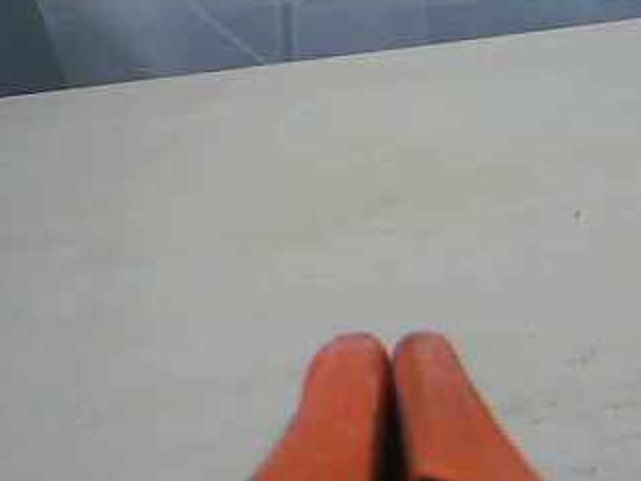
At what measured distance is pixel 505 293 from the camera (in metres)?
0.432

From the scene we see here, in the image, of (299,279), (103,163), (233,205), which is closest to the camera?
(299,279)

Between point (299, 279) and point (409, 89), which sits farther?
point (409, 89)

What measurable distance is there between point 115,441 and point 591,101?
33.1 centimetres

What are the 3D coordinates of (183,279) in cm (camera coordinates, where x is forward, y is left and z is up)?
(48.3, 6.6, -1.8)

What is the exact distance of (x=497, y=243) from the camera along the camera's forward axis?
0.464 m

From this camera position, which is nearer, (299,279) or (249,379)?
(249,379)

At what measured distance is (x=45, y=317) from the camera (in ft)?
1.564

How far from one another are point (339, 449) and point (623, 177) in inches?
17.01

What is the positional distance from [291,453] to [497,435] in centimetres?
1.9

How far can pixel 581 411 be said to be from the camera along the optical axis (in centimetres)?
36.8

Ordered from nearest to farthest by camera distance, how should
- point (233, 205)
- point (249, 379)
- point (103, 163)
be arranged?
point (249, 379) < point (233, 205) < point (103, 163)

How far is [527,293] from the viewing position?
1.409 ft

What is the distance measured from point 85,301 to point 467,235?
185 millimetres

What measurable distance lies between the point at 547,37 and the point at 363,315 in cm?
30.4

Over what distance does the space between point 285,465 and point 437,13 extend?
666 millimetres

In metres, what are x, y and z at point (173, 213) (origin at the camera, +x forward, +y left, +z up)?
(0.536, 0.079, 0.015)

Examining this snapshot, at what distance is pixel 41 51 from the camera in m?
0.779

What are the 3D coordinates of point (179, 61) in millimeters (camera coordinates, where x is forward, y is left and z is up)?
(771, 111, 141)

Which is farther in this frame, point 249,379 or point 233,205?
point 233,205

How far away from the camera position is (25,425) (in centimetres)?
41.7

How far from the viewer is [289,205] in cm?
52.4

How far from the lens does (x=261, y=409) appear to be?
1.309ft
